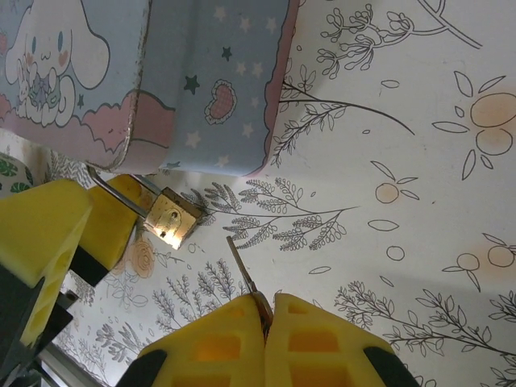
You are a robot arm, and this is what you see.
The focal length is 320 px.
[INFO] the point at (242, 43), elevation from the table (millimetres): 32
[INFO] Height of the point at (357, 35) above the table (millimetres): 0
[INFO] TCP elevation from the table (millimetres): 49
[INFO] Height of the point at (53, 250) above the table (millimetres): 82
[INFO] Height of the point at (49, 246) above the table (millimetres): 83
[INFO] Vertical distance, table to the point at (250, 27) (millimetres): 30
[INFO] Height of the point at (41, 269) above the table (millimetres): 87
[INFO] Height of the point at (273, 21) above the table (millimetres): 18
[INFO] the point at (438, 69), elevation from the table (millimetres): 0
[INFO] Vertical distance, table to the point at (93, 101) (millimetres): 74
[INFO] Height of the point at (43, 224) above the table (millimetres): 84
